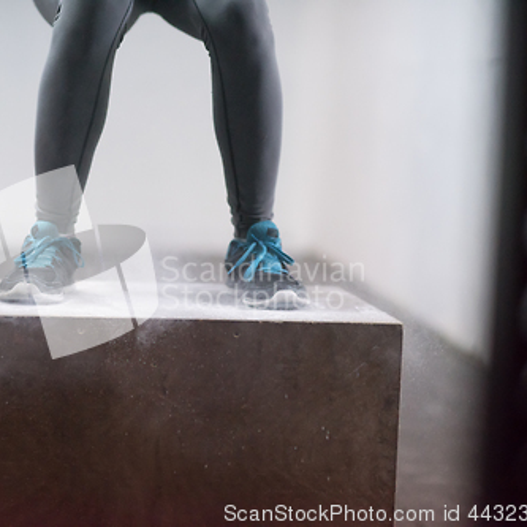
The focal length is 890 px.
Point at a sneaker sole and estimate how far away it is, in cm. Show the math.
Position in the image: (277, 301)
Edge pixels: (244, 301), (309, 299)
Apparent span = √((309 - 244)² + (301 - 299)²) = 65 px
Actual span ≈ 9.2 cm
Distance from the camera = focal length × actual span / apparent span = 890 × 9.2 / 65 = 126.0 cm
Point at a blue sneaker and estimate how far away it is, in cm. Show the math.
Position in the image: (263, 269)
Edge pixels: (247, 233), (285, 307)
Apparent span = √((285 - 247)² + (307 - 233)²) = 83 px
Actual span ≈ 12.4 cm
Distance from the camera = focal length × actual span / apparent span = 890 × 12.4 / 83 = 133.0 cm
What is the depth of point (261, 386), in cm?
117.7
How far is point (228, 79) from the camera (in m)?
1.357
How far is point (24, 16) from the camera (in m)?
1.755
